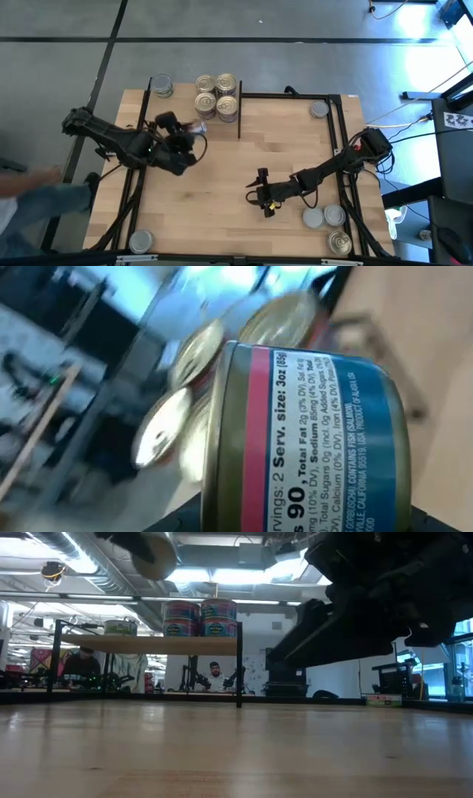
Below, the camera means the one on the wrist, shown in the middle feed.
Give the sideways, vertical and forward/back distances from the fingertips to the blue-and-red labelled tin near column 305, row 474.
=> Right: 0.001 m, then up: 0.025 m, then back: 0.036 m
